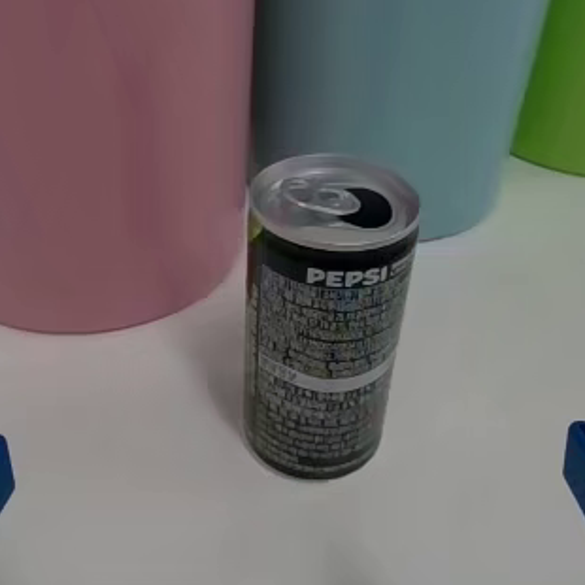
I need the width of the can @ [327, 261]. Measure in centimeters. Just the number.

4.8

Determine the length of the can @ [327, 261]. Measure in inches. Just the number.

4.4

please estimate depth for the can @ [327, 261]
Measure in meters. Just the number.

0.207

